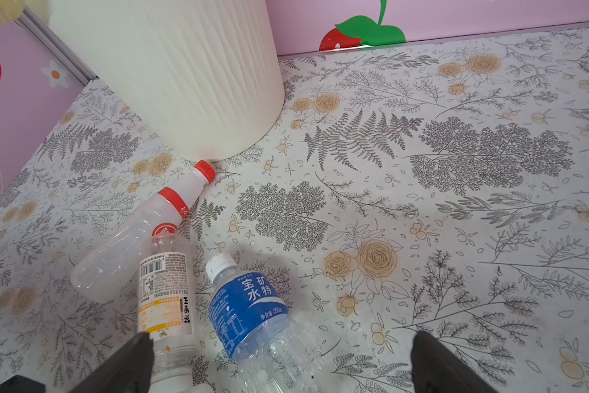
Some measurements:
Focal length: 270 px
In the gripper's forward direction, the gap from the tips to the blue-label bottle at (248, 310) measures 3.9 inches.
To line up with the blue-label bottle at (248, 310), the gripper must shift left.
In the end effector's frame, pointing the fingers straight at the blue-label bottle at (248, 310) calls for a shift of 1.0 inches to the left and 3.8 inches down.
